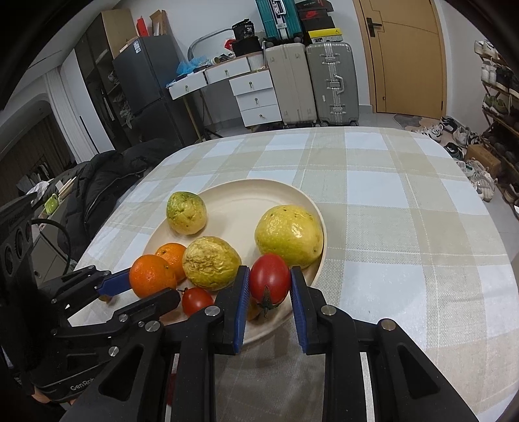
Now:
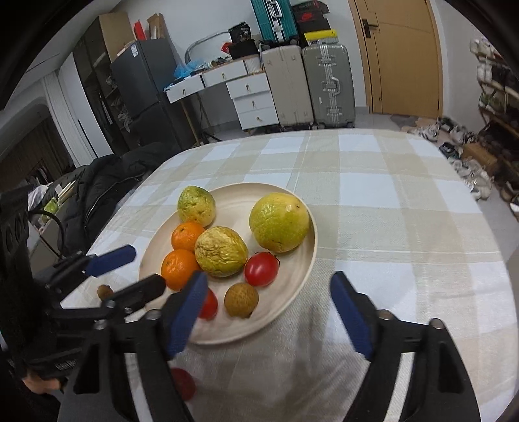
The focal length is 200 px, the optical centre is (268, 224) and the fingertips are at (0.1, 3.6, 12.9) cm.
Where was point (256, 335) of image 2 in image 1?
[259, 342]
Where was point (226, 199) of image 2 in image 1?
[229, 195]
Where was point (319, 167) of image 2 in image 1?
[326, 164]
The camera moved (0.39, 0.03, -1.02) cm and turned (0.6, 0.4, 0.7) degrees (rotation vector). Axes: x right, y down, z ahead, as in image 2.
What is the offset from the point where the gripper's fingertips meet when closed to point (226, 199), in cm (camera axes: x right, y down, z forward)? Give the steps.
Same point in image 1: (229, 195)
Lens distortion: small
Corrected for the turn = (229, 195) rotated by (-0.6, -0.4, -0.7) degrees = (227, 198)
Parallax in x = 227 - 226 = 1 px, too small to triangulate
Estimated depth ≈ 26.8 cm
Right of the camera ≈ -5.8 cm
Down from the camera ≈ -3.5 cm
From the fingertips = (right, down, depth) - fingertips = (-5.8, -3.5, 26.8) - (0.1, 3.6, 12.9) = (-5.9, -7.1, 13.9) cm
Between the fingers? no
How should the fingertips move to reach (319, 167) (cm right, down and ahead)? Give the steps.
Same point in image 1: (326, 164)
Lens distortion: small
Corrected for the turn = (326, 164) rotated by (-0.6, -0.4, -0.7) degrees = (324, 166)
Parallax in x = 324 - 319 = 5 px, too small to triangulate
Estimated depth ≈ 29.7 cm
Right of the camera ≈ 8.0 cm
Down from the camera ≈ -9.0 cm
From the fingertips = (right, down, depth) - fingertips = (8.0, -9.0, 29.7) - (0.1, 3.6, 12.9) = (7.9, -12.6, 16.8) cm
Between the fingers? no
